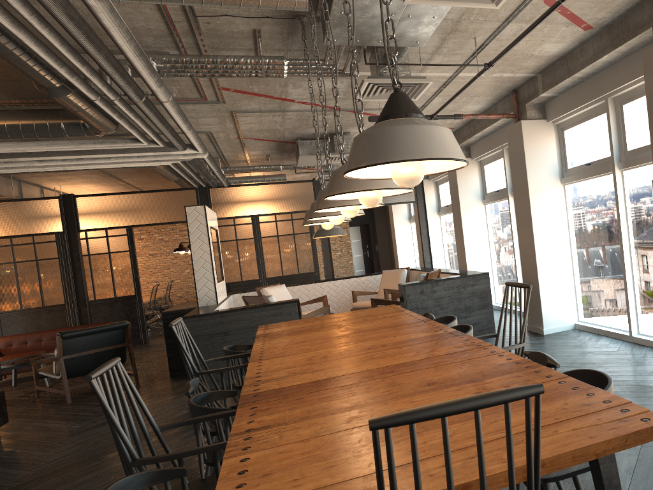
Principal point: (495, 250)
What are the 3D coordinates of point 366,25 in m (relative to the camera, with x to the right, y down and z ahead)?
(-0.88, -1.55, 3.65)

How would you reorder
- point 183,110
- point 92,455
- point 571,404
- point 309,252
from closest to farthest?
point 571,404, point 92,455, point 183,110, point 309,252

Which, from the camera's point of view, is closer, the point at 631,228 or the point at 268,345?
the point at 268,345

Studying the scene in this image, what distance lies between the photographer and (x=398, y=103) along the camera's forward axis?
4.88 feet

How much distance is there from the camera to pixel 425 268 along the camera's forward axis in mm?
9483

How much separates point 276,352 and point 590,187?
13.7 ft

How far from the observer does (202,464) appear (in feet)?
7.25

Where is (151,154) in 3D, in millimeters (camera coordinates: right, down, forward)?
(-4027, -1120, 6217)

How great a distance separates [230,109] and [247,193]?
12.9 ft

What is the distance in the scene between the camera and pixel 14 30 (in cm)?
285

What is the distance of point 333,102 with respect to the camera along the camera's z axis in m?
6.33

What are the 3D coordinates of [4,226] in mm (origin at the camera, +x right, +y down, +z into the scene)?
(-7763, -372, 8392)

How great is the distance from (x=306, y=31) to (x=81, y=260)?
7.22m

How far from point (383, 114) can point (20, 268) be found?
36.7ft

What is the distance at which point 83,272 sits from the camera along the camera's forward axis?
8773mm

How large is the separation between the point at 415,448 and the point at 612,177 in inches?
203

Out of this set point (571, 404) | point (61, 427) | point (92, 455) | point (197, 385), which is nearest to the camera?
point (571, 404)

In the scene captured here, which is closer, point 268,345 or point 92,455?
point 268,345

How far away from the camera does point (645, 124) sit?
208 inches

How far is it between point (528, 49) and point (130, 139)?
4.33 metres

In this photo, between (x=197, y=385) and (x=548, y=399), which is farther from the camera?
(x=197, y=385)

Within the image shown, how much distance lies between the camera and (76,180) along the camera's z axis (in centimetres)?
944

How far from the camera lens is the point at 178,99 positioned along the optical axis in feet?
18.1
